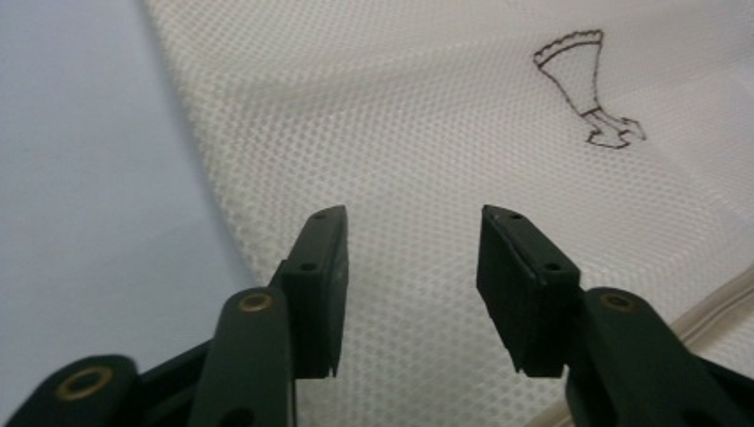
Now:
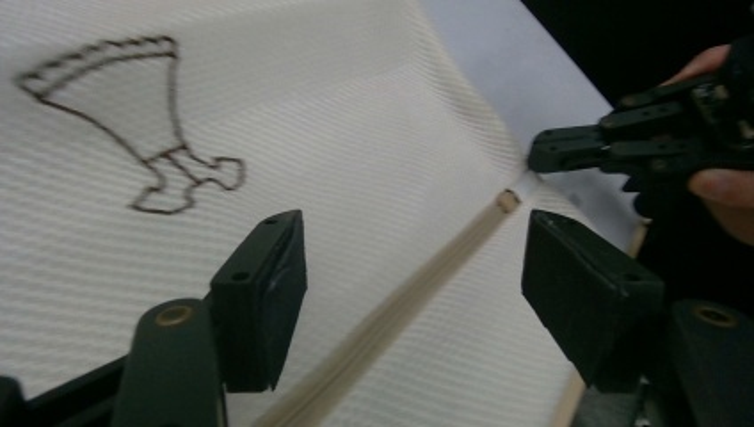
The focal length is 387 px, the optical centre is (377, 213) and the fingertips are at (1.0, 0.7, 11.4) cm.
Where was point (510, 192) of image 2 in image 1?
out of view
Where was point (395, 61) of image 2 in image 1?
[733, 54]
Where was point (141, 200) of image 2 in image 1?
[591, 138]
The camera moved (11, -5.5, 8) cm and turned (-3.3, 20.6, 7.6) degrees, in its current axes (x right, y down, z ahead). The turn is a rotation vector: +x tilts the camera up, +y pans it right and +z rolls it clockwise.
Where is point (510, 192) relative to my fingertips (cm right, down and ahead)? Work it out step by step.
Match in image 1: out of view, so can't triangulate
Depth by eye ≈ 25.2 cm
Right of the camera = (x - centre x) * depth / focal length = (510 - 377) * 25.2 / 387 = 8.7 cm
Down from the camera = (y - centre y) * depth / focal length = (192 - 213) * 25.2 / 387 = -1.4 cm
From the fingertips = (right, down, depth) - fingertips = (8.7, -1.4, 25.2) - (1.0, 0.7, 11.4) = (7.7, -2.1, 13.8) cm
If I closed now, would that point be between the fingertips? no
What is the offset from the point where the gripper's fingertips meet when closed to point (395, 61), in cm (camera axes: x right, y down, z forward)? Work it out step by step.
Match in image 1: (733, 54)
Lens distortion: small
Without the rotation = (733, 54) rotated by (3.3, -20.6, -7.6) degrees = (520, 33)
Parallax in x = 520 - 395 = 125 px
Pixels from centre = 520 - 377 = 143 px
Depth = (focal length * move right - pixels from centre * move ahead) / parallax = (387 * 11 - 143 * 8) / 125 = (4257 - 1144) / 125 = 3113 / 125 = 24.9 cm
Right of the camera = (x - centre x) * depth / focal length = (395 - 377) * 24.9 / 387 = 1.2 cm
Down from the camera = (y - centre y) * depth / focal length = (61 - 213) * 24.9 / 387 = -9.8 cm
From the fingertips = (right, down, depth) - fingertips = (1.2, -9.8, 24.9) - (1.0, 0.7, 11.4) = (0.2, -10.5, 13.5) cm
If I closed now, would that point be between the fingertips? no
